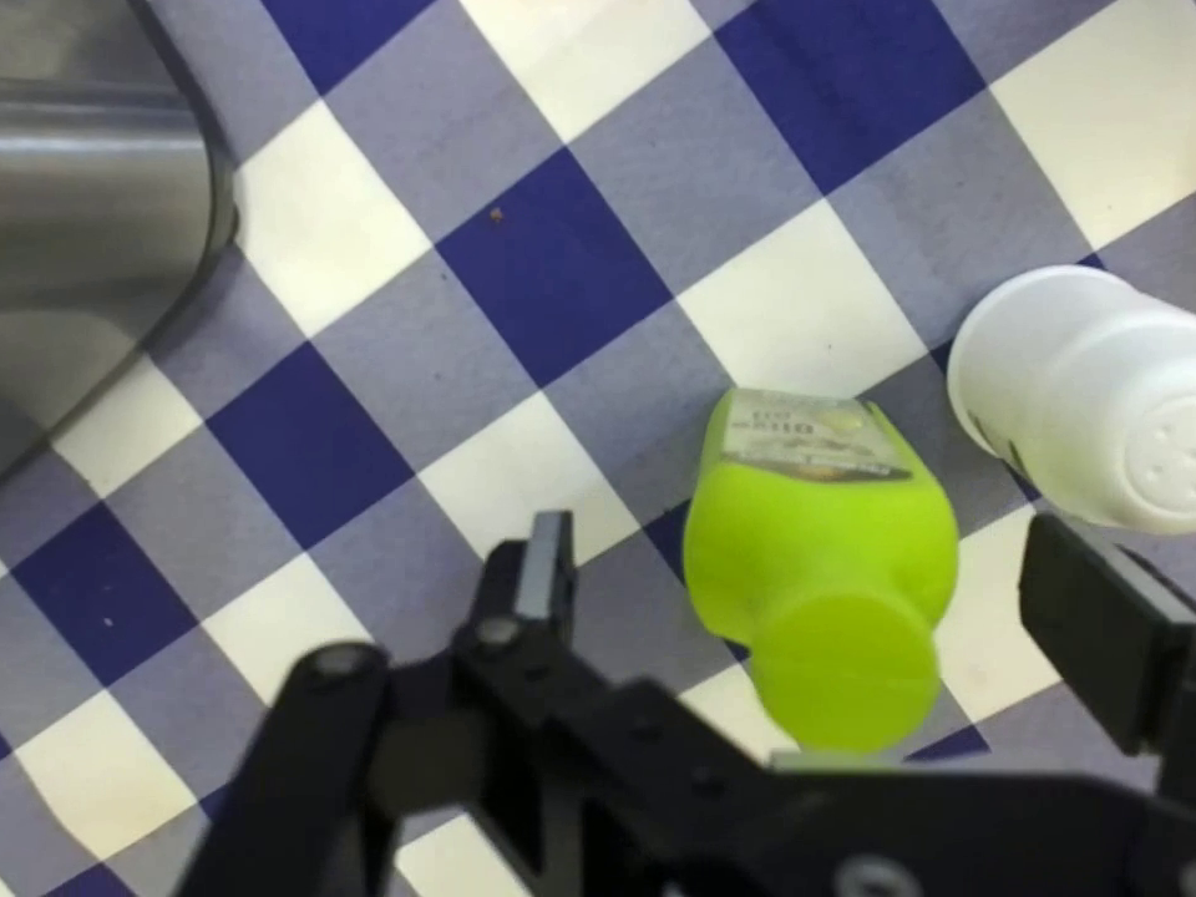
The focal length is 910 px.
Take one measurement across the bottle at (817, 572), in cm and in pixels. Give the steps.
Real span ≈ 4.2 cm
Edges: (683, 558), (953, 587)
Span in pixels = √((953 - 683)² + (587 - 558)²) = 272 px
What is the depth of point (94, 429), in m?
0.252
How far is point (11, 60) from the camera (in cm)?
16.5
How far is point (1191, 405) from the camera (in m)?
0.141
